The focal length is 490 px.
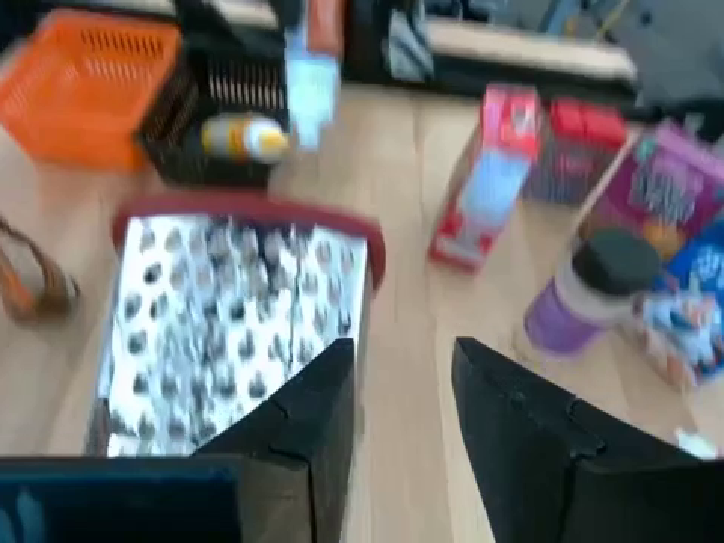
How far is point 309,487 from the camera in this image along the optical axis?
0.06m

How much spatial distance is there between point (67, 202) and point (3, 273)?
126mm

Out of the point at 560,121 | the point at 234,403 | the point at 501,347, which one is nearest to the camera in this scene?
the point at 234,403

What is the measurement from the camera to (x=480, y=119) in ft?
1.15

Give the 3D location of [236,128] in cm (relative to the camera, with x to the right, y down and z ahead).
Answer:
(-9.9, -11.2, 38.0)

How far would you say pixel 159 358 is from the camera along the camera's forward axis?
21.9cm

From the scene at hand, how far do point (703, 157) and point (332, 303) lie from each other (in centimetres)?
28.9

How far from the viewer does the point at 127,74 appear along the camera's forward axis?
483mm

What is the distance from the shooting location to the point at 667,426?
13.91 inches

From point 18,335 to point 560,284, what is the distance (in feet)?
1.18

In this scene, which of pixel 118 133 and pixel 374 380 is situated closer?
pixel 374 380

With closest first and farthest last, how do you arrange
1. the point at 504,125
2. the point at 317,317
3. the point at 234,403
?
1. the point at 234,403
2. the point at 317,317
3. the point at 504,125

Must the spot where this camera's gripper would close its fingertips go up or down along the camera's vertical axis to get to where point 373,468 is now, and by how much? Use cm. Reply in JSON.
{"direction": "down", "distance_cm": 10.5}

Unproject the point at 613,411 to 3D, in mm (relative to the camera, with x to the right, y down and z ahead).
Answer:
(183, 102, 354)

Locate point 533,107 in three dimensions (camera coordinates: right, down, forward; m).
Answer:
(0.122, -0.116, 0.347)

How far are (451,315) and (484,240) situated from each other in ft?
0.21

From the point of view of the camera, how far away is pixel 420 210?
0.45 meters

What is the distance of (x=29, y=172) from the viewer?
406 mm

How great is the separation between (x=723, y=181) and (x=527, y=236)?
0.510ft

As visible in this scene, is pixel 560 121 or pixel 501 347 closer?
pixel 501 347

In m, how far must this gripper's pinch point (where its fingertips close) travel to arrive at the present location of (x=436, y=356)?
0.26

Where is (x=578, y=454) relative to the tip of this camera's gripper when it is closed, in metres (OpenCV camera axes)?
(0.017, 0.003, -0.051)

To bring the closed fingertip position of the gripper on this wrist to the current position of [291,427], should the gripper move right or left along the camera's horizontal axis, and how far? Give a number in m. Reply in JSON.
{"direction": "left", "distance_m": 0.018}

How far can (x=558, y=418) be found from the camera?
67mm

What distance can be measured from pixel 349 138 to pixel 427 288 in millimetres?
194

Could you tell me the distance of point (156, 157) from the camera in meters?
0.39
